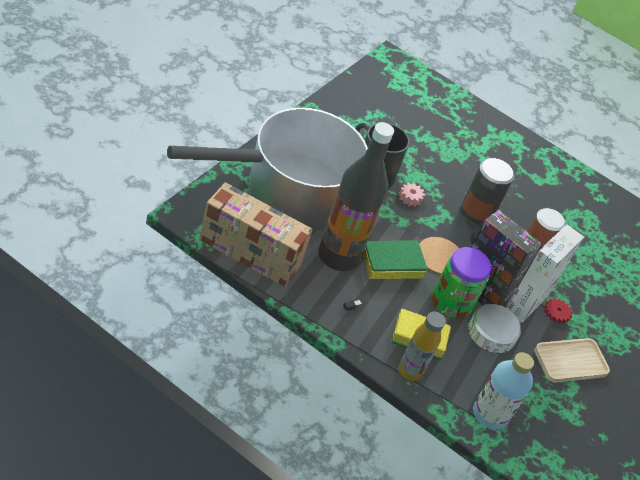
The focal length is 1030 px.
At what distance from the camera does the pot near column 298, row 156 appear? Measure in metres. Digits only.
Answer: 1.96
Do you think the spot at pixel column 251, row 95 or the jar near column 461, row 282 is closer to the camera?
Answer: jar near column 461, row 282
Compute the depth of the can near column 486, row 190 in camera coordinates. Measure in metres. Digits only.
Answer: 1.88
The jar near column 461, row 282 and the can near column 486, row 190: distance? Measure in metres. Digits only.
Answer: 0.24
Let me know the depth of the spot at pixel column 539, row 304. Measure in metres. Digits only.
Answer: 1.84
